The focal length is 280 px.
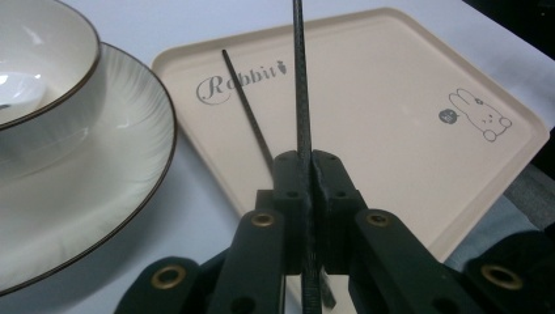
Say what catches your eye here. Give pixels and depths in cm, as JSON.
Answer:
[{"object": "cream tray", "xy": [393, 98], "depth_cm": 30.2}]

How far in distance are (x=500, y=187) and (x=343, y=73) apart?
0.184 m

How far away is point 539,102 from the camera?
1.253 feet

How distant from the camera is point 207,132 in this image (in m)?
0.218

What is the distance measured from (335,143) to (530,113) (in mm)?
275

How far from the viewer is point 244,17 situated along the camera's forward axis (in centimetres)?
32.4

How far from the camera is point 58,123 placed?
127mm

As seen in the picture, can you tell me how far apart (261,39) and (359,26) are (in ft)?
0.503

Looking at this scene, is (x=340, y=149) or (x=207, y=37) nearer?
(x=340, y=149)

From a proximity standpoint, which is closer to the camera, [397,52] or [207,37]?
[207,37]

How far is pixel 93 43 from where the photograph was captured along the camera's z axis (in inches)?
5.93

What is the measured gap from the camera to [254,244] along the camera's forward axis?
0.206ft

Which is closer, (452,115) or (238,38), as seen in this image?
(238,38)

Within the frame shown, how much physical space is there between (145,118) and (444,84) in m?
0.338

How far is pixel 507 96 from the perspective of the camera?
1.151 feet

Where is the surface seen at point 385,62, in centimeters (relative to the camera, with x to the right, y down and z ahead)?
(13.2, -11.4, 34.0)

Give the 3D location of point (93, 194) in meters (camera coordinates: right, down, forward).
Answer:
(-0.109, 0.023, 0.167)

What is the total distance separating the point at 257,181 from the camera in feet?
0.674
